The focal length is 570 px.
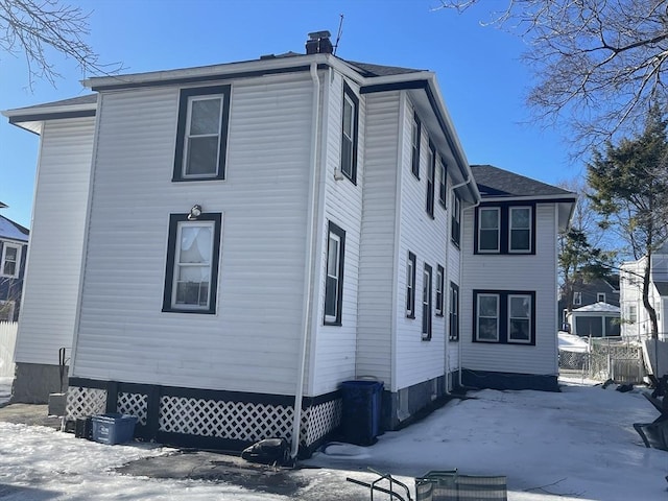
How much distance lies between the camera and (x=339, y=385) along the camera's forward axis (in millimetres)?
9906

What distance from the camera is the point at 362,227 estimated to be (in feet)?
36.5

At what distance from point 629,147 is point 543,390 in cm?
788

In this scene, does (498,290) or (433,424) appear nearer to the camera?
(433,424)

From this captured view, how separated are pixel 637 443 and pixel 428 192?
6.86 metres

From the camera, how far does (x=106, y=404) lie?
31.4 ft

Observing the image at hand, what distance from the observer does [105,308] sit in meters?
9.84

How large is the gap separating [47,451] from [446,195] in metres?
11.9

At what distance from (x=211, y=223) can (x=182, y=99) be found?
2363 mm

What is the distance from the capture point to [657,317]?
26.5m

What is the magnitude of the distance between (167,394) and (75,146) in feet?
22.7

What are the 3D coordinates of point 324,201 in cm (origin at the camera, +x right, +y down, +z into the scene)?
(-16, -76, 901)

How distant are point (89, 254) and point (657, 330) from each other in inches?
909

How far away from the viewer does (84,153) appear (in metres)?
13.1

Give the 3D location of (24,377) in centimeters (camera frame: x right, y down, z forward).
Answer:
(-689, 282, 1277)

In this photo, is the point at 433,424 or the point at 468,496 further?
the point at 433,424

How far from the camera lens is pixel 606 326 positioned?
45375 millimetres

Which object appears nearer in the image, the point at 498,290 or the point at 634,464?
the point at 634,464

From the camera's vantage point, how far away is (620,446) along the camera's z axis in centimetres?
966

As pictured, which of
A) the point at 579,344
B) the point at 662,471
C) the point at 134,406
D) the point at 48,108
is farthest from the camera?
the point at 579,344

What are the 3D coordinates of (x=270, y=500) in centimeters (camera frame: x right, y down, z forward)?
(-68, 268, 614)

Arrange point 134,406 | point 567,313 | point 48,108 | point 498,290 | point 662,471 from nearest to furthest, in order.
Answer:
point 662,471, point 134,406, point 48,108, point 498,290, point 567,313

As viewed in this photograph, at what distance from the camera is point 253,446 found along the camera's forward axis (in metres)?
8.20
